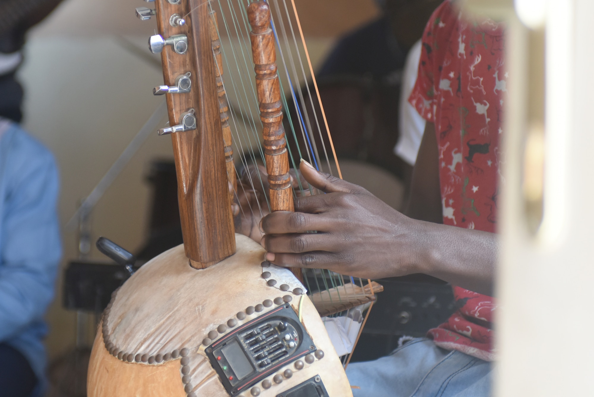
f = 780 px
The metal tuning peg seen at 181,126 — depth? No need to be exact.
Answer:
approximately 28 inches
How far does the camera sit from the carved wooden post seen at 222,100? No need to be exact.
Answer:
approximately 30 inches
